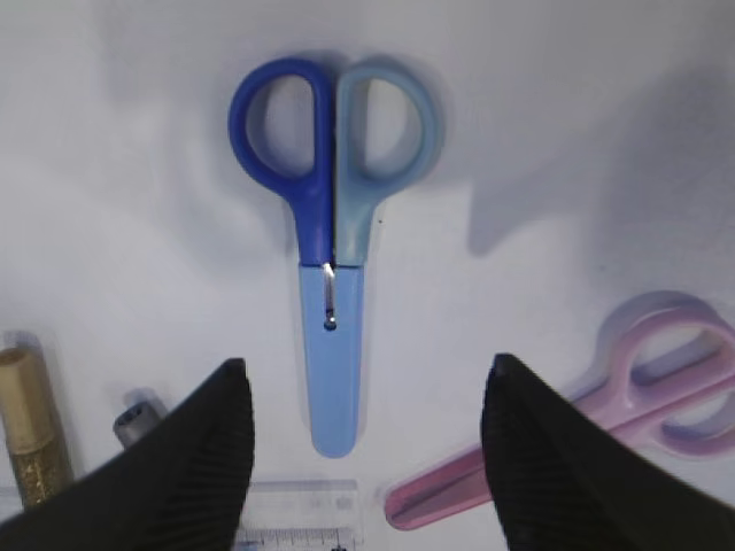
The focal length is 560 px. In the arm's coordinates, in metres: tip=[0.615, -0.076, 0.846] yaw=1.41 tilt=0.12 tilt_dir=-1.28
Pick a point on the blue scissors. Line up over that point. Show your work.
Blue scissors: at (331, 230)
Where the gripper would land: (379, 267)
Error right in the picture ≈ -0.012 m
Error up in the picture ≈ 0.013 m
Picture right, in the arm's axes = (cos(yaw), sin(yaw)) = (cos(1.41), sin(1.41)) = (0.160, 0.987)
Picture up, in the arm's axes = (-sin(yaw), cos(yaw)) = (-0.987, 0.160)
Move = error right × picture right + error up × picture up = -0.012 × (0.160, 0.987) + 0.013 × (-0.987, 0.160) = (-0.015, -0.010) m
New position = tip + move = (0.615, -0.076) + (-0.015, -0.010) = (0.600, -0.086) m
Distance to move = √((-0.015)² + (-0.010)²) = 0.018 m
Lined up before the move (within 0.02 m)? 0.018 < 0.02, so yes
